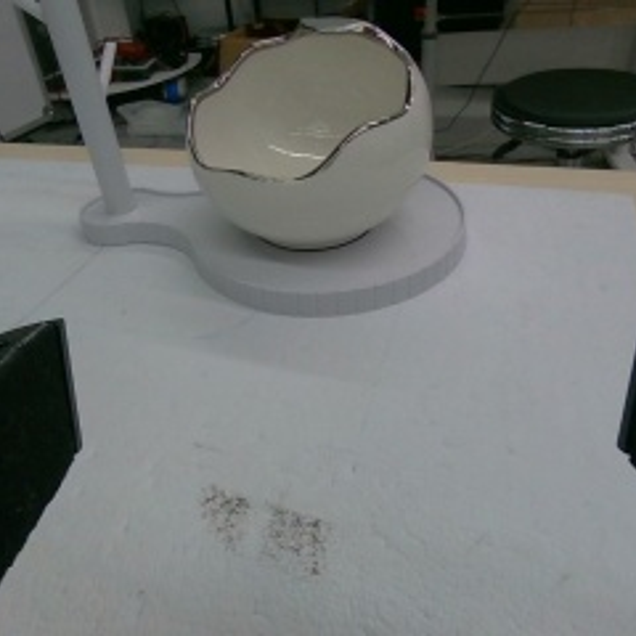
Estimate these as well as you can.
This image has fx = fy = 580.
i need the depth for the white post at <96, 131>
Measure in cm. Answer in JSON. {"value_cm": 36.0}
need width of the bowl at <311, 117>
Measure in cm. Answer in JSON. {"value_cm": 12.6}
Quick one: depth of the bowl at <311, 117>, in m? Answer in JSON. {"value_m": 0.360}
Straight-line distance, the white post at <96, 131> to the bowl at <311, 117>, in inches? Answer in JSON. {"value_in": 5.3}
